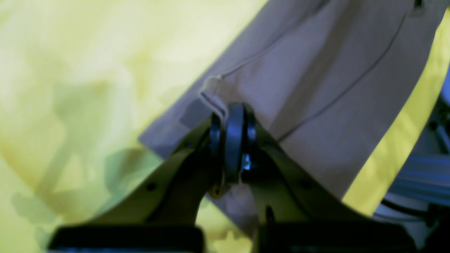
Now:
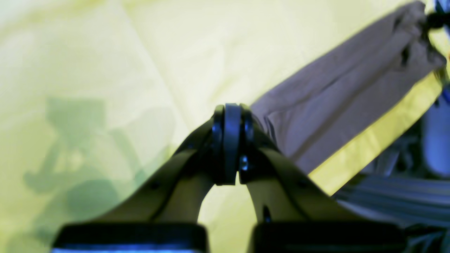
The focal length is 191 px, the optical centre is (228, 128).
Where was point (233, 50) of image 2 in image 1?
[145, 70]
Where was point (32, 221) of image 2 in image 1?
out of view
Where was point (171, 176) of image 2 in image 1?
on the gripper
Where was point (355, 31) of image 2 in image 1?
out of view
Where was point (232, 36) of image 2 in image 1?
[136, 44]
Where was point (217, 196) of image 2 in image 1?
out of view
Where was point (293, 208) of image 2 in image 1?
on the gripper
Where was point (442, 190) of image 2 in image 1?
out of view
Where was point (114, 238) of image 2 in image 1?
on the gripper
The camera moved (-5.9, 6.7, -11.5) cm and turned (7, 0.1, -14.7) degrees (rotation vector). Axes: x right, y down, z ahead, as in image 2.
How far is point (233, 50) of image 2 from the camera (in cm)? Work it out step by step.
Match in image 1: (145, 70)
Lens distortion: small
Corrected for the turn = (145, 70) rotated by (-7, -0.1, 14.7) degrees = (161, 76)
Shift in x = 161 - 233 = -72 px
Pixels from centre = 161 - 228 = -67 px
Depth = (focal length * move right - pixels from centre * move ahead) / shift = (191 * (-5.9) - (-67) * (-11.5)) / (-72) = (-1126.9 - 770.5) / (-72) = -1897.4 / (-72) = 26.4 cm
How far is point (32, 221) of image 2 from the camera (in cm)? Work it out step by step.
Match in image 1: out of view, so can't triangulate
Estimated depth ~ 17.0 cm
